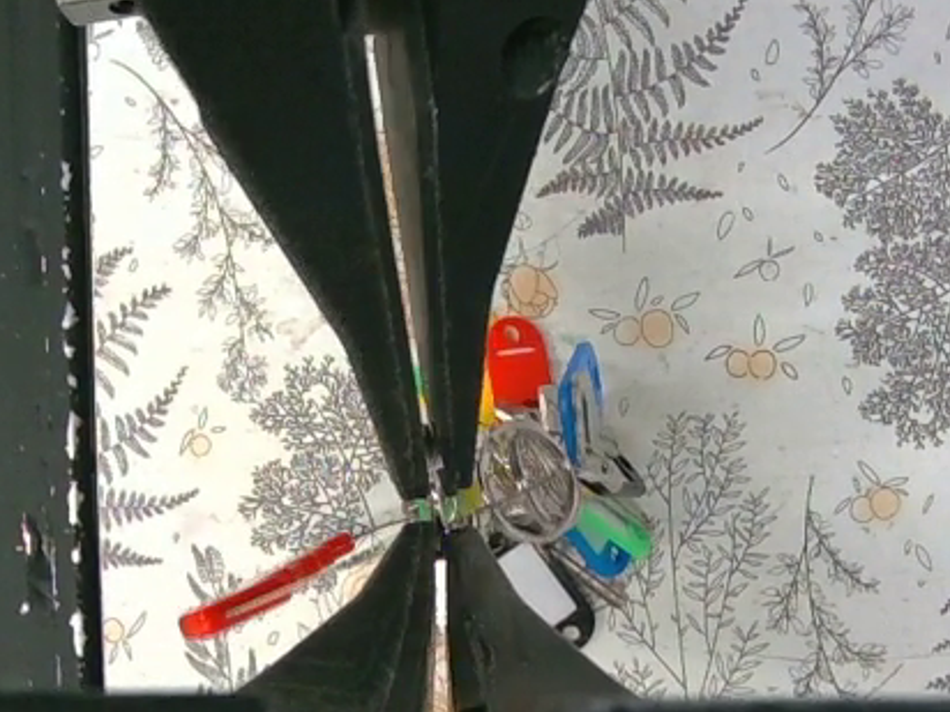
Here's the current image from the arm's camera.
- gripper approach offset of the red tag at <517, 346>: 12.9 centimeters
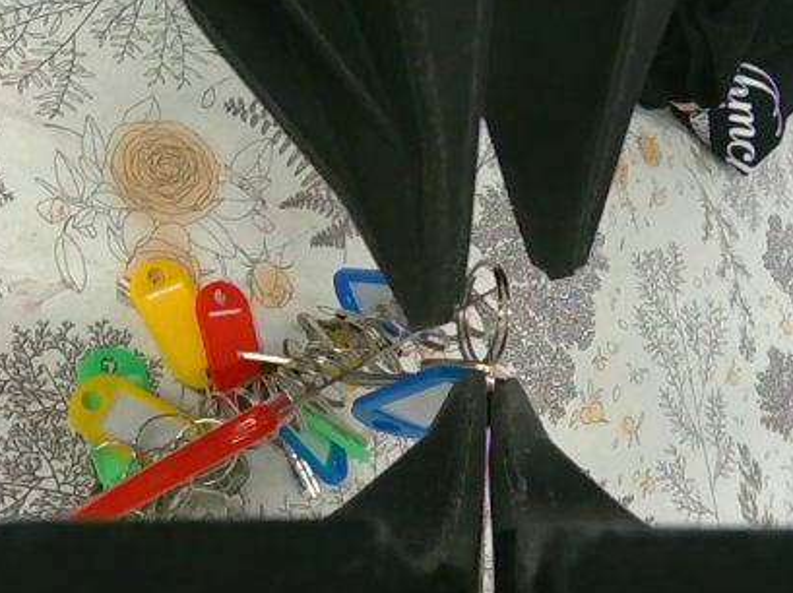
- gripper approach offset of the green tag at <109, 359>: 6.6 centimeters
